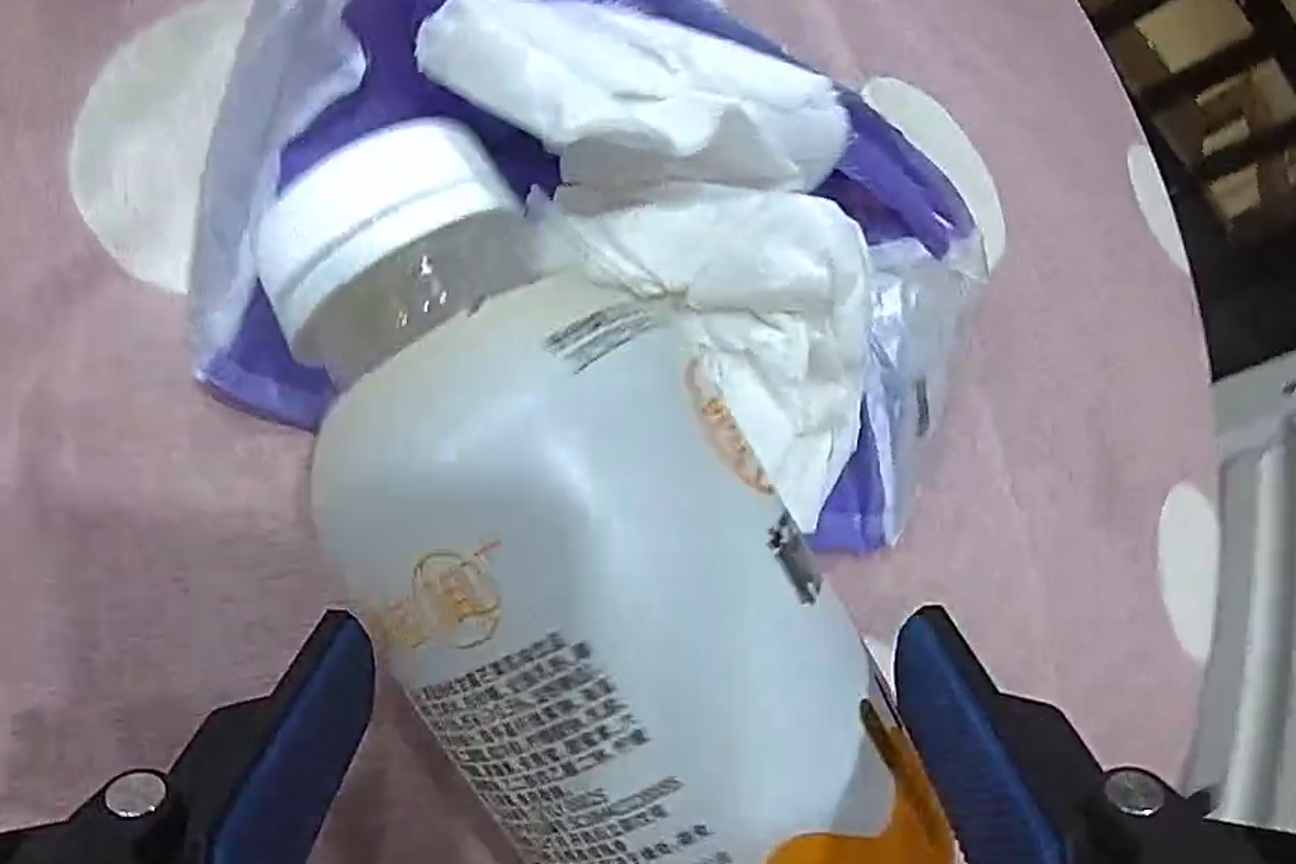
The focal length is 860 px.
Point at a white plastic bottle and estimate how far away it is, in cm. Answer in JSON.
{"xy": [568, 557], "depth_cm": 9.6}
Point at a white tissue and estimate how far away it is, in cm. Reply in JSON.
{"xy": [631, 98], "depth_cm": 11.4}
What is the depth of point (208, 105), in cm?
14.6
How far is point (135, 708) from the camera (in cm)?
11.2
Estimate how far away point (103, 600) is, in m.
0.115
